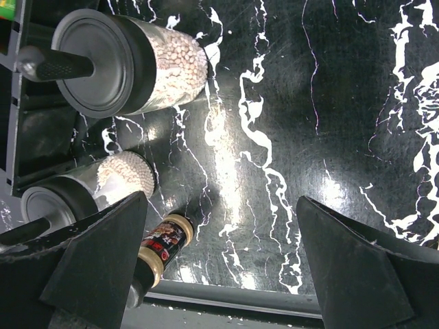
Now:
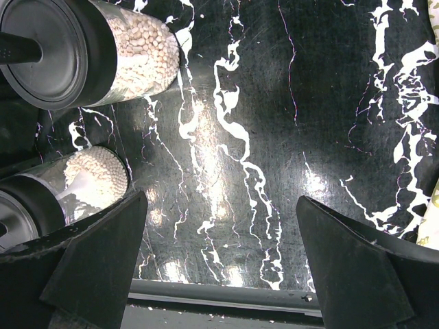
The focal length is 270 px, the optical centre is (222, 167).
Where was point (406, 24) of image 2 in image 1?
[426, 39]
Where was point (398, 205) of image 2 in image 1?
[418, 213]
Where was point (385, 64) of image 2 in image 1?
[405, 77]
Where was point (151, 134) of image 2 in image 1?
[178, 141]
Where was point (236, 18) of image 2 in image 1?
[262, 34]
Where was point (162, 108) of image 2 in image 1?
[190, 117]
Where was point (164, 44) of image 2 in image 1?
[195, 58]
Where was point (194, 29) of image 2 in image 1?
[222, 44]
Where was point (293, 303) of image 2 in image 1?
[311, 309]
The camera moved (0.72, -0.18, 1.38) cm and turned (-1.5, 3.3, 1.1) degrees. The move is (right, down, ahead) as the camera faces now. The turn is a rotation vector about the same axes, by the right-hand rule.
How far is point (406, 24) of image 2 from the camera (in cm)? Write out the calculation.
In image 1: (426, 39)
Lens distortion: small
With the camera's turn undone = (426, 39) rotated by (1.5, -3.3, -1.1) degrees = (402, 32)
Parallax in y = 32 - 24 = 8 px, too small to triangulate
Estimated depth ≈ 17.7 cm
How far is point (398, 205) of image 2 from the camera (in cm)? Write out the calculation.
In image 1: (418, 213)
Lens distortion: small
With the camera's turn undone = (418, 213) rotated by (1.5, -3.3, -1.1) degrees = (395, 201)
Parallax in y = 201 - 205 = -4 px, too small to triangulate
Estimated depth ≈ 21.7 cm
